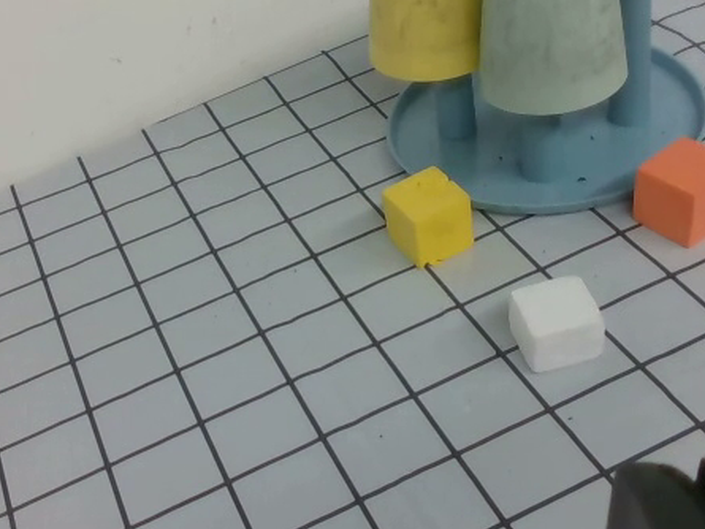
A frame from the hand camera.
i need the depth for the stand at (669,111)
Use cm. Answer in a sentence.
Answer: The range from the camera to the stand at (669,111) is 59.8 centimetres.
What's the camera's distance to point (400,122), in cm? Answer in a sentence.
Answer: Looking through the camera, point (400,122) is about 63.7 centimetres away.
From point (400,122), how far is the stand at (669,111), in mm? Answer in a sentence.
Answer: The straight-line distance between point (400,122) and the stand at (669,111) is 165 millimetres.
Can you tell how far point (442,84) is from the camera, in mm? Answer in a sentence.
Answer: The distance between the lens and point (442,84) is 588 millimetres.
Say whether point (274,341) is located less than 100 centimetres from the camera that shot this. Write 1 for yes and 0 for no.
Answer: 1
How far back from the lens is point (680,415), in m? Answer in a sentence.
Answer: The depth of point (680,415) is 0.431 metres.
